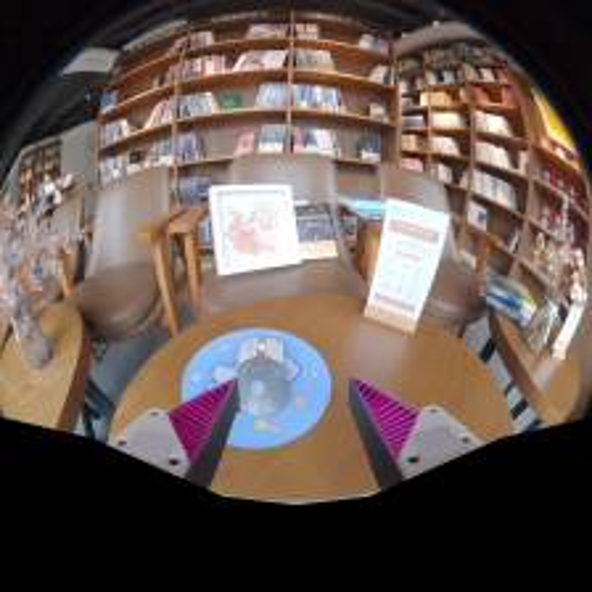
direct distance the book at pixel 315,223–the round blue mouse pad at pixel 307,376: 66.1 cm.
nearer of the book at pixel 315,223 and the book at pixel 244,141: The book at pixel 315,223.
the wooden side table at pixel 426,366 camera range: 31.4 cm.
